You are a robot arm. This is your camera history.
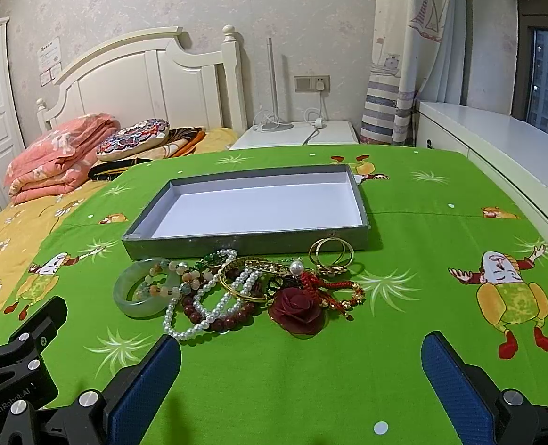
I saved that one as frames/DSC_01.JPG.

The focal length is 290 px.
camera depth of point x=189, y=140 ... 1315mm
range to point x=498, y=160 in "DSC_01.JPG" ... 404mm
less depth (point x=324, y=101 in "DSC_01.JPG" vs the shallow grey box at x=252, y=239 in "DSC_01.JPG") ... the shallow grey box at x=252, y=239 in "DSC_01.JPG"
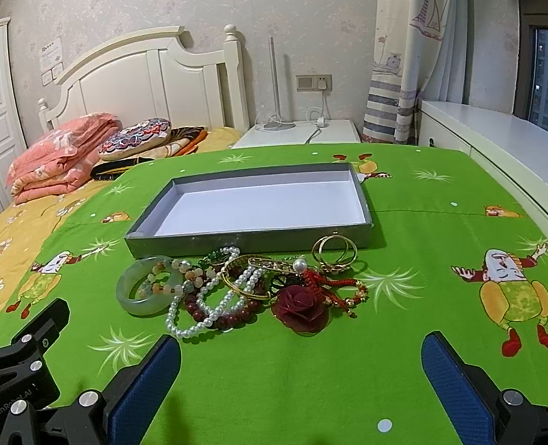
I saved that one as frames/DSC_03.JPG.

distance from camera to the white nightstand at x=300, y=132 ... 1264mm
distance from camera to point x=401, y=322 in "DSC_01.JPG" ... 221mm
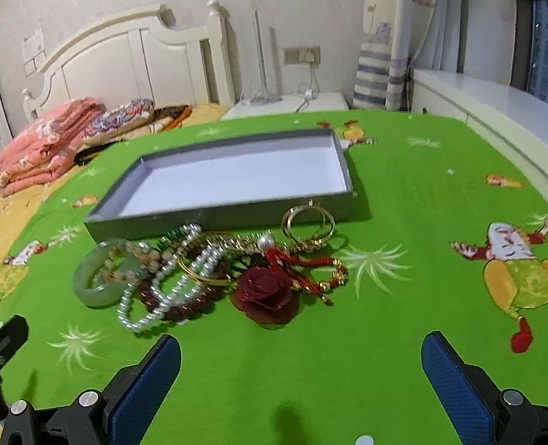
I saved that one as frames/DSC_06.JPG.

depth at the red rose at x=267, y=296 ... 187mm
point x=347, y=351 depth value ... 165mm
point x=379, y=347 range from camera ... 163mm
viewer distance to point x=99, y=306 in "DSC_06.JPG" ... 224mm
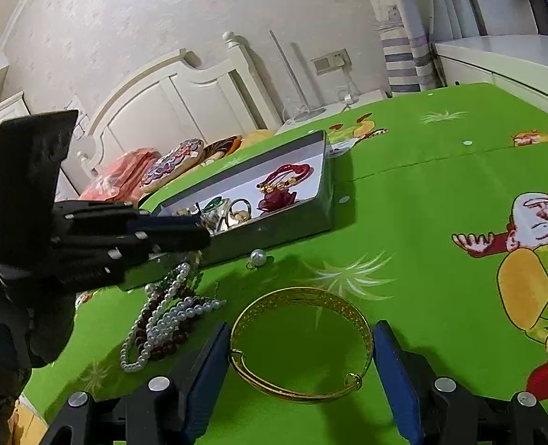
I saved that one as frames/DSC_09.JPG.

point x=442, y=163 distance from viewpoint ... 234mm
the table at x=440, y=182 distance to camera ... 214mm
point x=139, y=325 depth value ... 246mm
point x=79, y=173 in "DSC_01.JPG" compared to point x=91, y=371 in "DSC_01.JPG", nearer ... point x=91, y=371 in "DSC_01.JPG"
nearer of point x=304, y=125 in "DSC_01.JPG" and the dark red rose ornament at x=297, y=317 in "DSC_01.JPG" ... the dark red rose ornament at x=297, y=317 in "DSC_01.JPG"
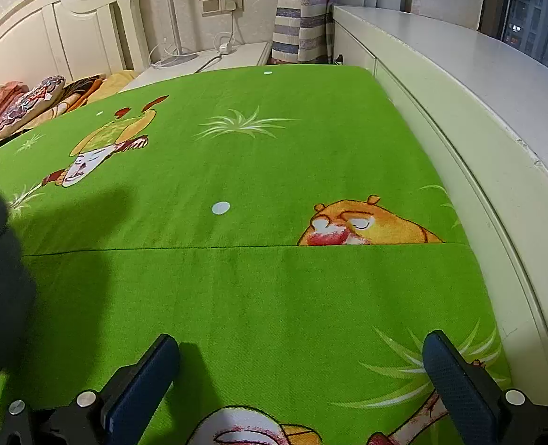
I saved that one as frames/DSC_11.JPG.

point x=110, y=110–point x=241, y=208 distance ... 286mm
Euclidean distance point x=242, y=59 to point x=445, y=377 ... 1023mm
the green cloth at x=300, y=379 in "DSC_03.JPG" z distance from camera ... 192mm
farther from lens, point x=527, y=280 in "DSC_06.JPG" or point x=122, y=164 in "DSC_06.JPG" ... point x=122, y=164 in "DSC_06.JPG"
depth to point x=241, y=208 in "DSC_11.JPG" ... 162mm
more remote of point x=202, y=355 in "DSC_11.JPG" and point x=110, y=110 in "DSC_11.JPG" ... point x=110, y=110 in "DSC_11.JPG"
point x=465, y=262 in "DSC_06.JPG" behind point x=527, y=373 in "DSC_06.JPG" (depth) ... 87mm
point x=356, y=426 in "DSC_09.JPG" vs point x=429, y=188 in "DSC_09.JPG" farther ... point x=429, y=188 in "DSC_09.JPG"
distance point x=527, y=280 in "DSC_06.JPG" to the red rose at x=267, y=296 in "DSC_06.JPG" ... 221mm
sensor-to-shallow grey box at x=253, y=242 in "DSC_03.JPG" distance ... 313mm
